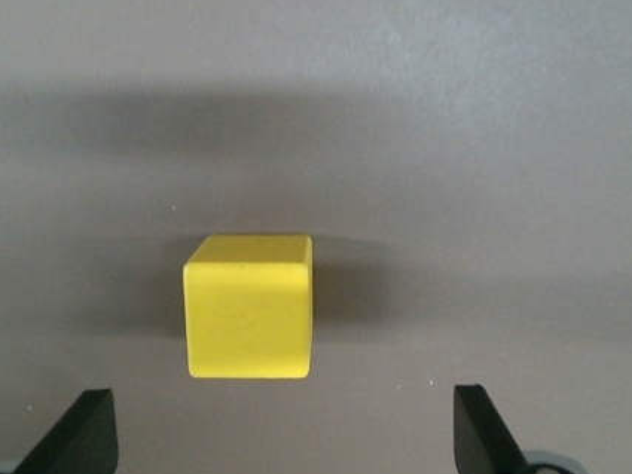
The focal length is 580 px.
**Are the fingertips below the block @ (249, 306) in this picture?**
yes

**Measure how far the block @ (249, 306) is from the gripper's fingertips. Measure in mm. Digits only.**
78

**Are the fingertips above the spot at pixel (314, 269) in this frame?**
no

